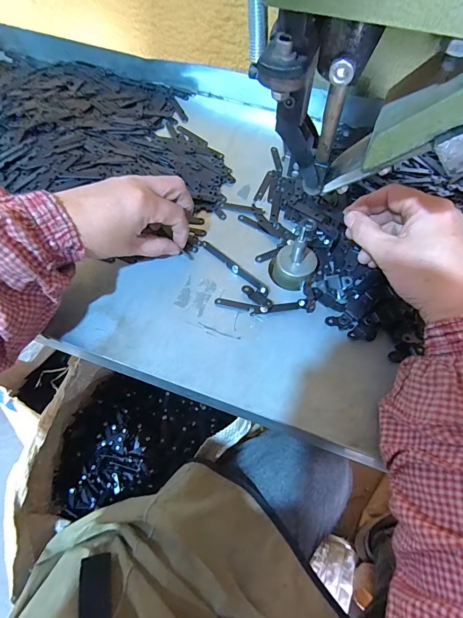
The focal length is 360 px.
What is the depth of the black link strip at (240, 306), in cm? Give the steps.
Edges: (214, 299), (259, 308)
True size: about 4.4 cm
Apparent size = sqrt((259 - 214)^2 + (308 - 299)^2) = 46 px
Depth = focal length * true size / apparent size = 360 * 4.4 / 46 = 34.4 cm
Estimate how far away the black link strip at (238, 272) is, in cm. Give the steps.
Edges: (201, 242), (268, 293)
True size: about 8.6 cm
Apparent size = sqrt((268 - 201)^2 + (293 - 242)^2) = 84 px
Depth = focal length * true size / apparent size = 360 * 8.6 / 84 = 36.9 cm
